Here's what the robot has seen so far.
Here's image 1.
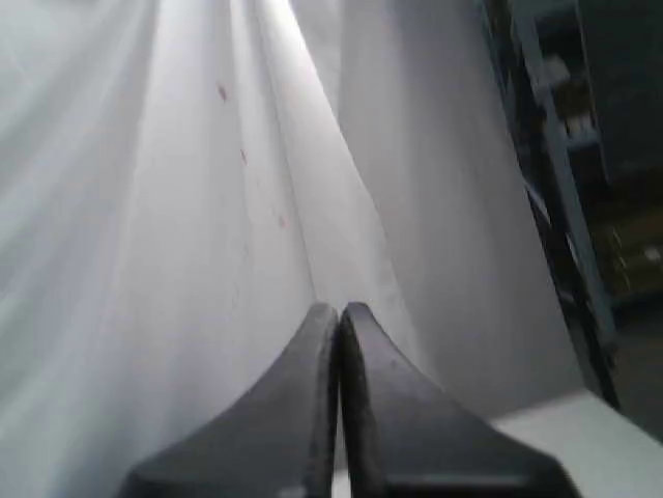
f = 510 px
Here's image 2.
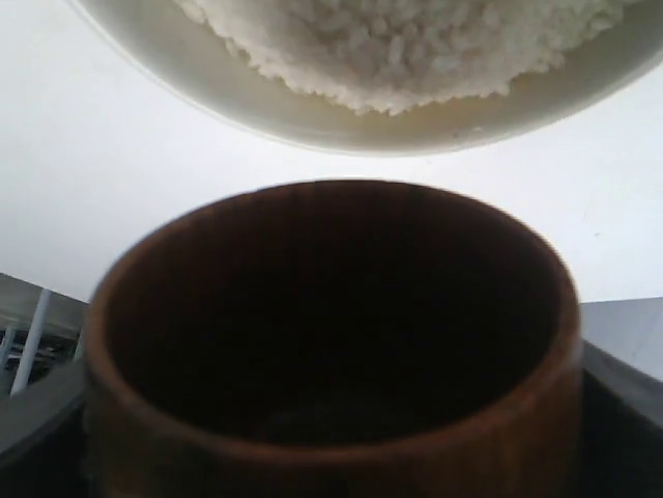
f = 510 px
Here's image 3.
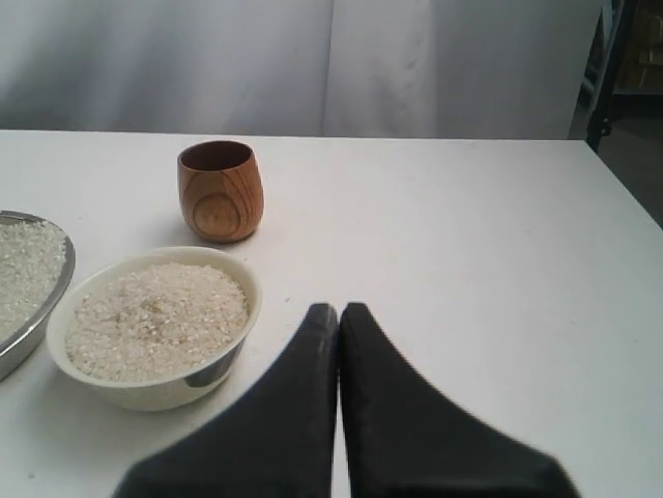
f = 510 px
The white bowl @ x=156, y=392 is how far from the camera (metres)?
0.28 meters.
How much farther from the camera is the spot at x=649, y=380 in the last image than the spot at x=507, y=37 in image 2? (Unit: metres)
0.22 meters.
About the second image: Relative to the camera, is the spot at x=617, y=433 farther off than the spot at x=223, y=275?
No.
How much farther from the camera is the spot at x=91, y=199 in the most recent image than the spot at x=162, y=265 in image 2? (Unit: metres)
0.44 meters.
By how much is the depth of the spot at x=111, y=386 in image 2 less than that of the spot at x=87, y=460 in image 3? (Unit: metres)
0.23 meters.
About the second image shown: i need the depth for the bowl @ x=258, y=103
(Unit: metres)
0.14 meters.
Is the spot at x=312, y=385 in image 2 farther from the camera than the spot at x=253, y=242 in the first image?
No.
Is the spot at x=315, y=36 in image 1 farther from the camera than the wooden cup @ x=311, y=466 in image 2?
Yes.
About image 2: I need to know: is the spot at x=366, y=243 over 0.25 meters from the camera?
No.
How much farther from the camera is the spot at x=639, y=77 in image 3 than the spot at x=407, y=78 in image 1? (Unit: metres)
1.75 meters.
